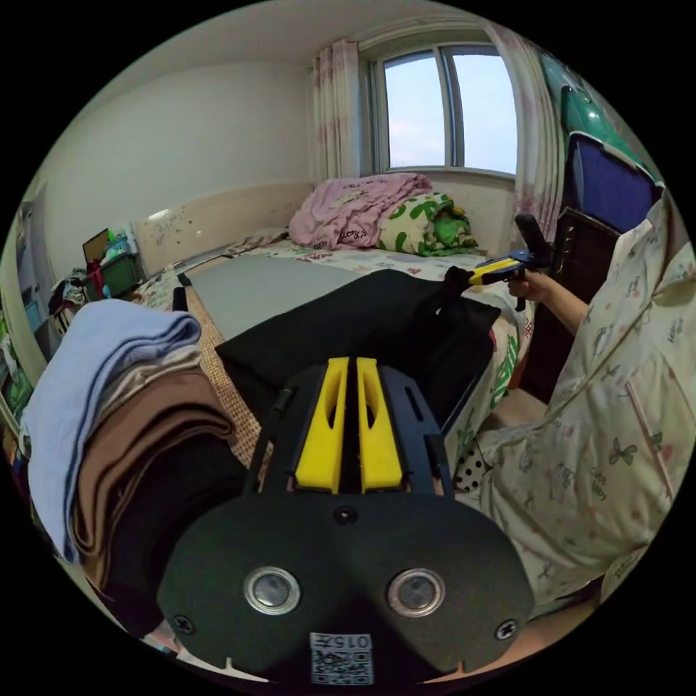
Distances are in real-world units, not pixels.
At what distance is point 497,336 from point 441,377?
13.20 inches

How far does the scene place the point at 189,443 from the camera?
164mm

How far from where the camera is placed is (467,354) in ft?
1.338

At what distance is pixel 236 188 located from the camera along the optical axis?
1.981 metres

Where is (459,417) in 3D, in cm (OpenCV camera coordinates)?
(18.7, 10.6, 31.1)

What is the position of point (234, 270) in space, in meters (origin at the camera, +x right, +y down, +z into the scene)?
(-0.825, -0.605, 1.233)

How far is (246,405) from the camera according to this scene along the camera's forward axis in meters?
0.339

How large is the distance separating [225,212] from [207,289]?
215.2cm

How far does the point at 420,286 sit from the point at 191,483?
0.752 metres

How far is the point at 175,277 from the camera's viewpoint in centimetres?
155.7

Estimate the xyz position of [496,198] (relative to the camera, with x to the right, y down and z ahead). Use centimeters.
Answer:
(133.0, -142.6, 121.5)

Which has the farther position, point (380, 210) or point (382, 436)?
point (380, 210)

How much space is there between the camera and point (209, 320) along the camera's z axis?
643 mm

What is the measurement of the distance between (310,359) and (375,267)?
76.8cm

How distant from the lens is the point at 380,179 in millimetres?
1389

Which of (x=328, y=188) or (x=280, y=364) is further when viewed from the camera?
(x=328, y=188)

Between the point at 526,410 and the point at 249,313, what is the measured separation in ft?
5.514

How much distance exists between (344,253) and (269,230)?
1.534 m

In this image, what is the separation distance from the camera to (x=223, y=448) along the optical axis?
7.36 inches

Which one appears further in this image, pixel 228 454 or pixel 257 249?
pixel 257 249

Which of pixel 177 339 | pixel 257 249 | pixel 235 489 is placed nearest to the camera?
pixel 235 489

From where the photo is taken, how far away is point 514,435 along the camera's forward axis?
539 mm

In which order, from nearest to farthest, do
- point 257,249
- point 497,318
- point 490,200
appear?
point 497,318 < point 490,200 < point 257,249
